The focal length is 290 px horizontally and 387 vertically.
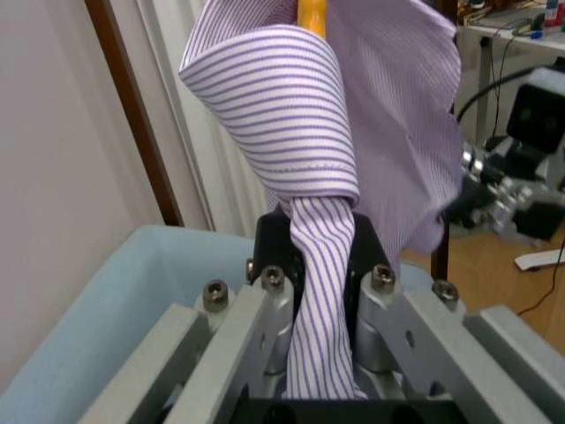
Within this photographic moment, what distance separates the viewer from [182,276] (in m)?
0.644

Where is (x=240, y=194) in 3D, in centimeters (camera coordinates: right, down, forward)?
(-15.1, -5.6, 109.6)

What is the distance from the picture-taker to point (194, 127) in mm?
1001

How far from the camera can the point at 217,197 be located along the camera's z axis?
1.097m

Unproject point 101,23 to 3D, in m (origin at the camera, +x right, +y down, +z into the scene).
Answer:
(-0.364, -0.291, 0.577)

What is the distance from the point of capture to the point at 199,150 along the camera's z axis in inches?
40.49

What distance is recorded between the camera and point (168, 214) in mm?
722

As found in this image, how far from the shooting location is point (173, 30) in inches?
35.35

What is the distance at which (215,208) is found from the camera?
1109 mm

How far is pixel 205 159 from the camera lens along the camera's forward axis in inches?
40.99

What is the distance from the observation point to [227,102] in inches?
4.30
